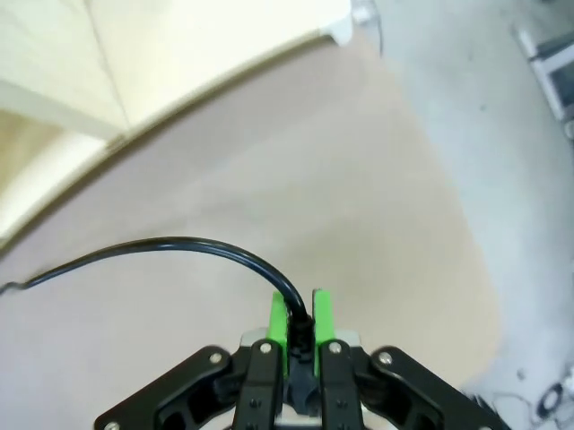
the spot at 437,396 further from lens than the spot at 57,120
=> No.
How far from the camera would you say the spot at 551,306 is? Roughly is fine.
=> Roughly 120 centimetres.
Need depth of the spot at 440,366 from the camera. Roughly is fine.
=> Roughly 31 centimetres.
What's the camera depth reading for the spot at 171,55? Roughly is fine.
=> Roughly 25 centimetres.
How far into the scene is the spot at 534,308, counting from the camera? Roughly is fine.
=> Roughly 120 centimetres.
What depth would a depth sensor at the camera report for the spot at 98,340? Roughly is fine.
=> Roughly 32 centimetres.
